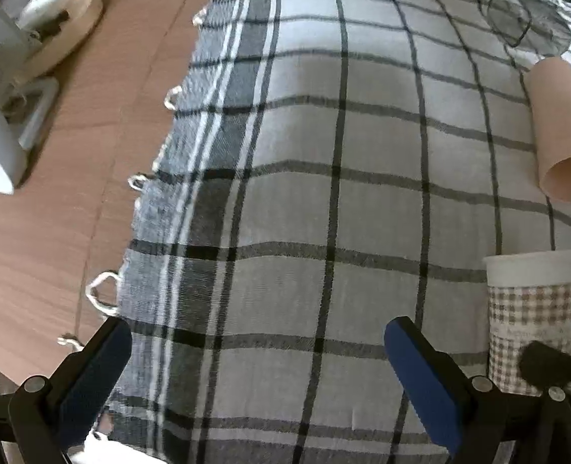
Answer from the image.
Question: What is the Euclidean distance between the spot at (474, 128) and the spot at (212, 431) in inches? Just the number.
Answer: 11.1

Question: What is the depth value of the spot at (253, 99) in inches? Just the number.
Answer: 8.4

Question: Checking: how far is the spot at (82, 284) from the spot at (412, 440) in inches? Just the number.
Answer: 10.0

Question: Report the depth value at the spot at (412, 440). (in inches) Just the number.
Answer: 5.9

Question: I'm trying to figure out how much farther back the spot at (38, 252) is than the spot at (221, 421). Any idea in inches? Just the number.
Answer: 1.7

Question: Q: distance between the spot at (221, 421) and the spot at (38, 252) in inches? Just the number.
Answer: 8.1

Question: Looking at this photo, what's the depth of the spot at (82, 284) in inches? Just the number.
Answer: 7.6

